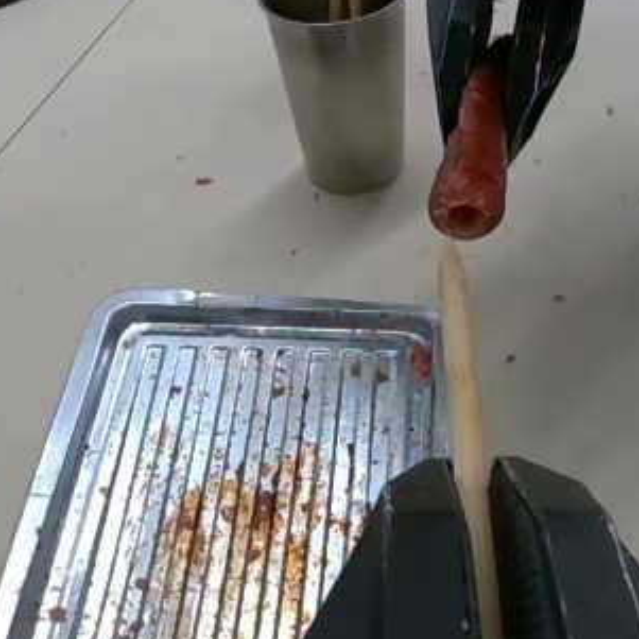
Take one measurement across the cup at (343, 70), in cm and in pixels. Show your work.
Physical span ≈ 5.1 cm
Edges: (281, 70), (404, 70)
Span in pixels = 404 - 281 = 123 px
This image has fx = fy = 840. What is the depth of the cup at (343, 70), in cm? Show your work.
Distance = focal length × physical span / span in pixels = 840 × 5.1 / 123 = 34.8 cm
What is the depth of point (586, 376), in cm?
30.8
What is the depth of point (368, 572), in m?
0.07
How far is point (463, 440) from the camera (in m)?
0.11
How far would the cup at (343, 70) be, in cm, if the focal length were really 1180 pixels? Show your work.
Distance = focal length × physical span / span in pixels = 1180 × 5.1 / 123 = 48.9 cm
